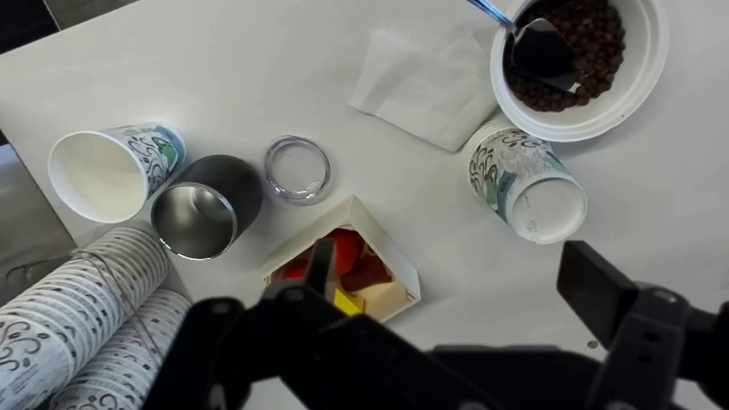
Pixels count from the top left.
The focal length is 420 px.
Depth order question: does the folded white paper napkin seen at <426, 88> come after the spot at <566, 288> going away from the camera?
yes

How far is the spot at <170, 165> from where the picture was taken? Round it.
43 centimeters

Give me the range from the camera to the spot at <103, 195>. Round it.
40 centimeters

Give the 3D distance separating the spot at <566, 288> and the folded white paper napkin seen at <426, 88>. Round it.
32 centimeters

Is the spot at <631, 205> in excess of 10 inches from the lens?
yes

